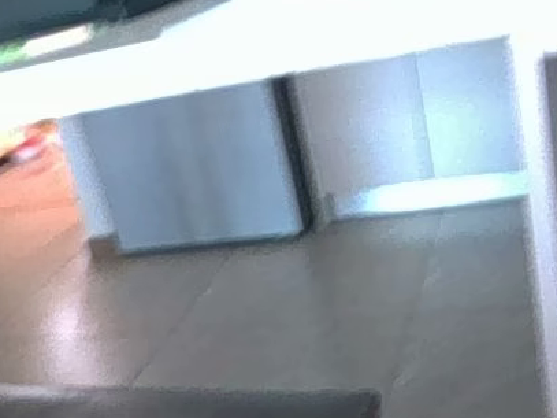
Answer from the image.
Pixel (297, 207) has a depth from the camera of 8.4 feet.
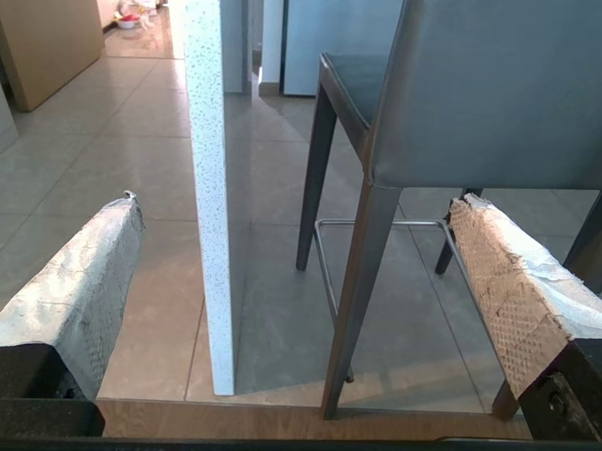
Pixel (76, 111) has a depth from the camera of 6.1 feet.
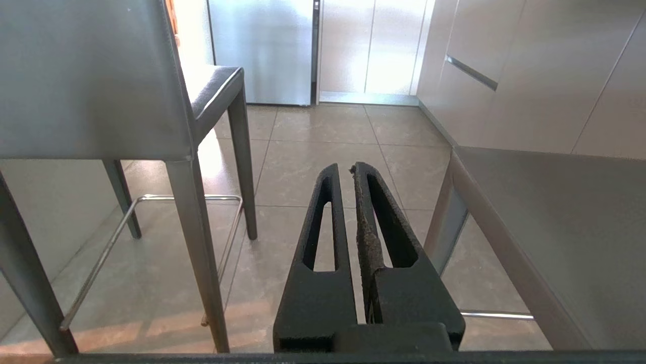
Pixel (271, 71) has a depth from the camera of 6.9 feet.
